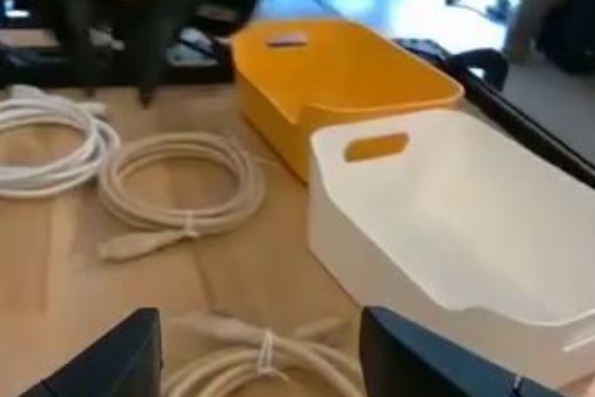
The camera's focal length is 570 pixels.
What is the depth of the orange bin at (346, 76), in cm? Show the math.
Actual size ≈ 16.0 cm
Edge pixels: (246, 119), (395, 44)
Size in the image = √((395 − 246)² + (119 − 44)²) = 167 px
Distance = focal length × actual size ÷ size in the image = 570 × 16.0 ÷ 167 = 54.6 cm
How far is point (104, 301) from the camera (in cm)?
35.9
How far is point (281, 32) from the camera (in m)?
0.57
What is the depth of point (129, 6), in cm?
36.5
